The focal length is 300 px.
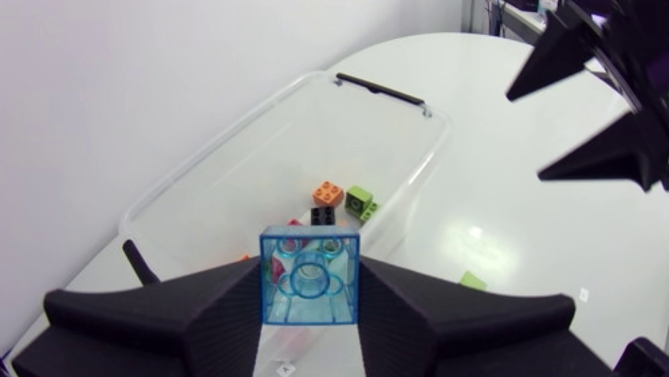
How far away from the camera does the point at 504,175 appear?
0.434 m

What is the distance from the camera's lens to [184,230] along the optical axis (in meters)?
0.283

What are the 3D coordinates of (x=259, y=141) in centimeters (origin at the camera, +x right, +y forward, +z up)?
(-8.1, 32.1, 5.1)

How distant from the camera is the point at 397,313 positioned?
68 mm

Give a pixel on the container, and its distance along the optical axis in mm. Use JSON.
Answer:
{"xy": [228, 144], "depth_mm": 292}

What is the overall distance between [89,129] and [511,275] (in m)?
0.628

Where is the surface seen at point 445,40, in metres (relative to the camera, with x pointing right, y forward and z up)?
(0.326, 0.756, 0.416)

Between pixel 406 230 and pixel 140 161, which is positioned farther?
pixel 140 161

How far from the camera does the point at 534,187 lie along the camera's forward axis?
1.351 ft

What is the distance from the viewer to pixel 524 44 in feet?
2.402

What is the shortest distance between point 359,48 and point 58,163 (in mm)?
759

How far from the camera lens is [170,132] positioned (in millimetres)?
467

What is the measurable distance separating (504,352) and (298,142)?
1.112ft

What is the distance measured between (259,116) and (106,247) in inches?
15.30

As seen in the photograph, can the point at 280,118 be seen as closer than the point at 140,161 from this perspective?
Yes

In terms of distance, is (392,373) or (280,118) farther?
(280,118)

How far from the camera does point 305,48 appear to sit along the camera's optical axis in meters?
0.628

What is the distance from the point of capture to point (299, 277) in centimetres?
10.5
